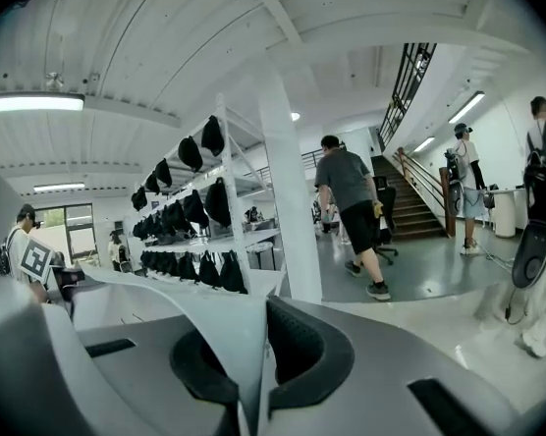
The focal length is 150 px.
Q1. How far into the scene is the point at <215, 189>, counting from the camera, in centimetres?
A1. about 76.6 cm

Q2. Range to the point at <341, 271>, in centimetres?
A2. about 177.1 cm

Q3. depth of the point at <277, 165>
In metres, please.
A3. about 1.153 m

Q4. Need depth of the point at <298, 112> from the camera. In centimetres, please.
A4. about 481.6 cm

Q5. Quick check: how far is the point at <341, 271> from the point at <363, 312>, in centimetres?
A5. about 74.7 cm

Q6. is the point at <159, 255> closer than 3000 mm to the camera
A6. yes

